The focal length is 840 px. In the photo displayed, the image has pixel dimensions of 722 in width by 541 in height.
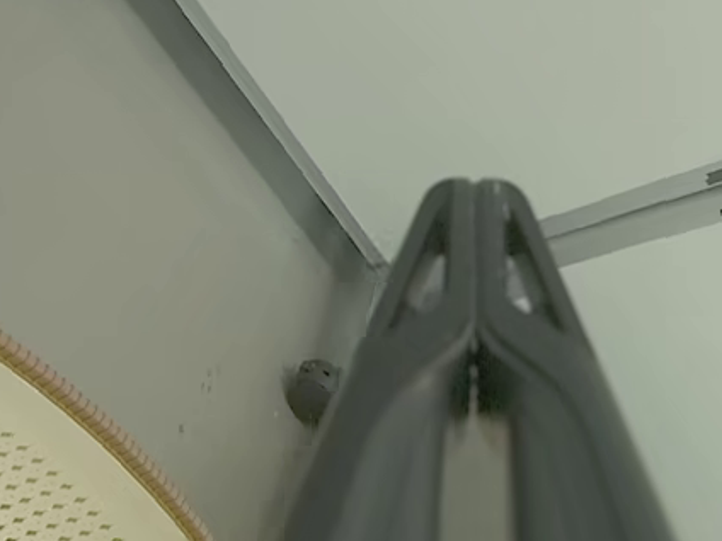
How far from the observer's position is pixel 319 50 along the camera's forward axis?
0.826 m

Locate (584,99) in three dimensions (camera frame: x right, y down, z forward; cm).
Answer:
(22.6, -17.1, 81.0)

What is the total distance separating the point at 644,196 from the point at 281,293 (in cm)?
41.0

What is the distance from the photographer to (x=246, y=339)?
0.873 metres

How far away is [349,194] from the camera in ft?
3.116

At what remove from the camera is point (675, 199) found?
87.9cm

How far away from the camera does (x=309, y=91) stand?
86.3 centimetres

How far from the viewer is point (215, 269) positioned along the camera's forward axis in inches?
33.80

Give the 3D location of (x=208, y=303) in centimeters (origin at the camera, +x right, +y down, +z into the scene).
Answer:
(-14.5, 3.0, 83.7)

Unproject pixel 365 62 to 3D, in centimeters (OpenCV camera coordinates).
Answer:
(0.5, -21.0, 82.5)

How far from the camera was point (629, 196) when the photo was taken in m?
0.882

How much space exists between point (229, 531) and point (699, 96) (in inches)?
23.62

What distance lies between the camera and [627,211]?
2.961 ft

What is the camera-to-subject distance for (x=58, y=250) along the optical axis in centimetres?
69.9
